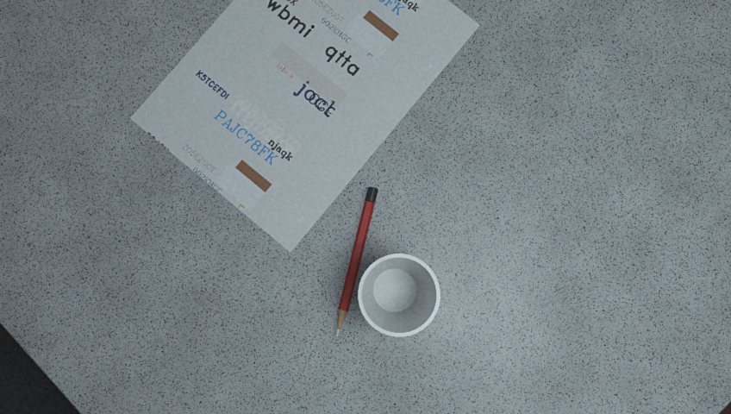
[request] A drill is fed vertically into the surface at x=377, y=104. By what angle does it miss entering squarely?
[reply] Around 0°
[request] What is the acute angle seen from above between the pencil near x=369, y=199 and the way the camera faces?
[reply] Around 17°
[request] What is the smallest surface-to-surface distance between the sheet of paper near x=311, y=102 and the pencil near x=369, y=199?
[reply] Around 1.9 cm
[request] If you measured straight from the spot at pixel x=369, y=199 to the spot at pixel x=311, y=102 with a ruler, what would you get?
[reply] Around 11.5 cm
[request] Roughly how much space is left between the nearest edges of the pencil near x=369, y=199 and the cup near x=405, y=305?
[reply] Around 1.4 cm
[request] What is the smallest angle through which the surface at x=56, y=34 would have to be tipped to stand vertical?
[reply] Around 90°
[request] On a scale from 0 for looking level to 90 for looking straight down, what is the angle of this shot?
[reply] Around 85°
